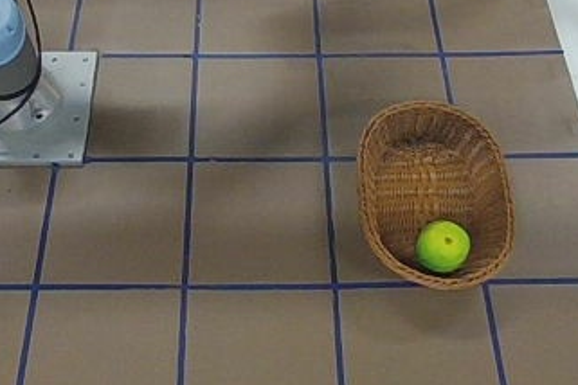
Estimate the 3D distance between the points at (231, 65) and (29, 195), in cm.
44.9
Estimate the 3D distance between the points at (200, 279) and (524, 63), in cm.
75.2
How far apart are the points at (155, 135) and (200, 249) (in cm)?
24.7
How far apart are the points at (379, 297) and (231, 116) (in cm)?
42.8
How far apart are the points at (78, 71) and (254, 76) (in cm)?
33.7
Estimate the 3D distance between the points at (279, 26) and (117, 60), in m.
0.33
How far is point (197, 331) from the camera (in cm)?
102.7
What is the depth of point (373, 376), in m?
0.99
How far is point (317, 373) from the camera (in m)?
0.99
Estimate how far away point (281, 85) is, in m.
1.26
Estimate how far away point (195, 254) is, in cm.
109.0
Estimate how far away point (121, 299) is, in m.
1.05
